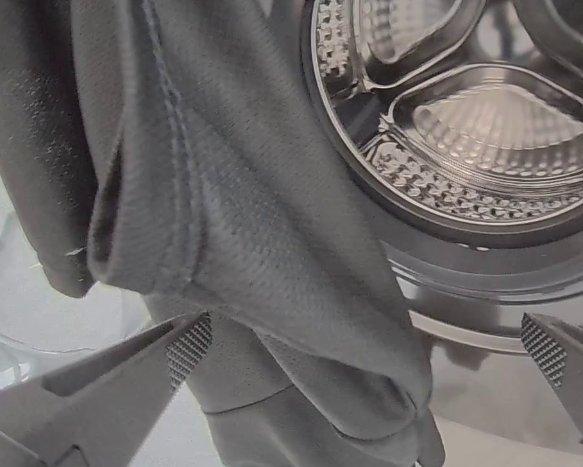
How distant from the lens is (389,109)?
516 millimetres

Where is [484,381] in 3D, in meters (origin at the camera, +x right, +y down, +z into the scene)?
(0.190, 0.165, 0.308)

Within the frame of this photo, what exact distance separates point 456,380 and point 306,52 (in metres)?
0.39

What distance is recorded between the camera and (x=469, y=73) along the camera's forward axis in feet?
1.26

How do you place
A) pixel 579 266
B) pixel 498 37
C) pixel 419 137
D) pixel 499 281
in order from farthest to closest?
pixel 419 137
pixel 498 37
pixel 499 281
pixel 579 266

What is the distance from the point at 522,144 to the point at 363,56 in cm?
29.6

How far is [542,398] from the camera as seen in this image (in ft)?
0.89

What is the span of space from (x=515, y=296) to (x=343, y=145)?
0.727 feet

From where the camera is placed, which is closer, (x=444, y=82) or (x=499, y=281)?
(x=499, y=281)

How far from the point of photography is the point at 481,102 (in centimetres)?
40.2

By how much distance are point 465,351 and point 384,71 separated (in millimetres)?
425

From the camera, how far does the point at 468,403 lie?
1.183ft

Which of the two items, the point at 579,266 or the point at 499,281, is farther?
the point at 499,281

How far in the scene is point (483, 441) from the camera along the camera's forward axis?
38.8 cm

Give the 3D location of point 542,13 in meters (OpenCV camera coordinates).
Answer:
(0.296, -0.250, 0.262)

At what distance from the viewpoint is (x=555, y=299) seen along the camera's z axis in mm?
196

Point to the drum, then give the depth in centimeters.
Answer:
(499, 68), 35.0 centimeters

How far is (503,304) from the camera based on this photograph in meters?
0.23
